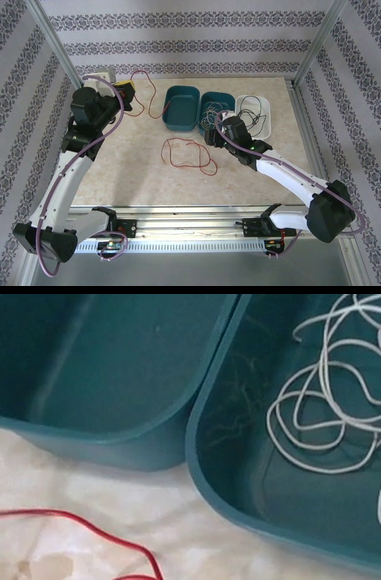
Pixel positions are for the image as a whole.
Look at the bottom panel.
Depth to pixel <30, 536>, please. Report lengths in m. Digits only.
0.319

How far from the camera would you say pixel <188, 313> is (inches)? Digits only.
14.4

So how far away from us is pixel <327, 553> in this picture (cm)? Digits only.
19.7

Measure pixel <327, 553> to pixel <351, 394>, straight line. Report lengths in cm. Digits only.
12.9

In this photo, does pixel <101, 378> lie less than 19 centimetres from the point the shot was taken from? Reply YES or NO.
NO

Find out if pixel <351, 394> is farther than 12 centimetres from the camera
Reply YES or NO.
YES

